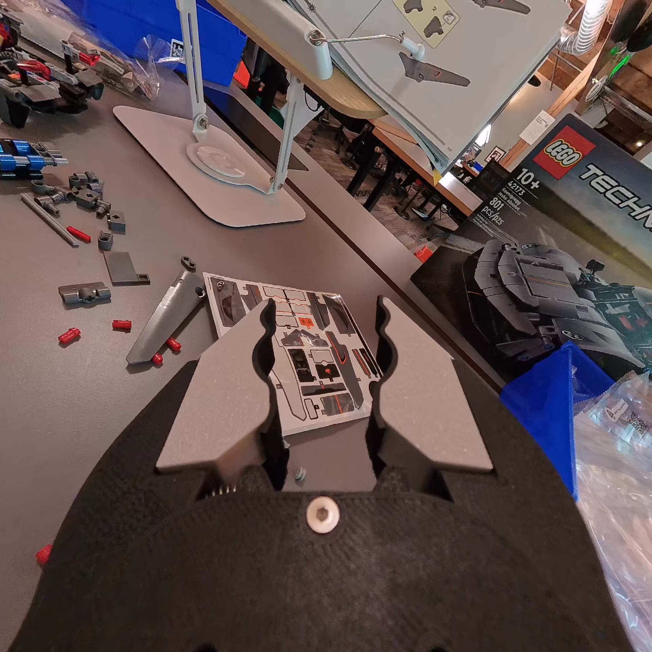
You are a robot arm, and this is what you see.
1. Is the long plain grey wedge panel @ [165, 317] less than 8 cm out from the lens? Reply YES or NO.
NO
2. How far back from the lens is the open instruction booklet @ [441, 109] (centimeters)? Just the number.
24.2
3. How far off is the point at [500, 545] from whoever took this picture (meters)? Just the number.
0.046
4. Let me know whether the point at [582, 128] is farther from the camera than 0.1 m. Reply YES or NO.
YES
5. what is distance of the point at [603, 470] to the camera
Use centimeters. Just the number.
21.3
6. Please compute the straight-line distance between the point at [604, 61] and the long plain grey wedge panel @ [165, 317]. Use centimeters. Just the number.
669.9
